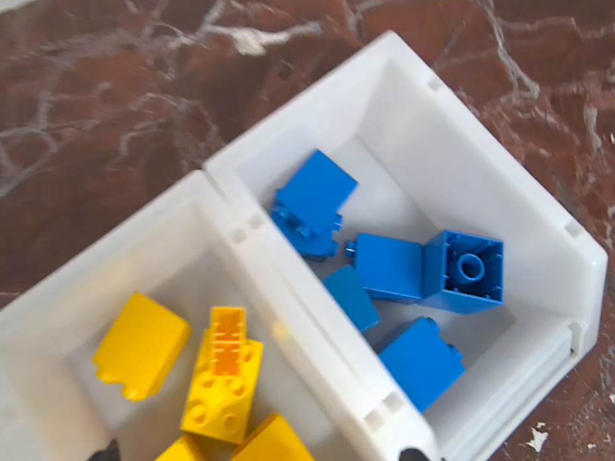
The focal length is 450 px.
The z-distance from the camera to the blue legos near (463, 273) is 23 centimeters.
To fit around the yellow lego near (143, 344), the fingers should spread 4 centimeters.
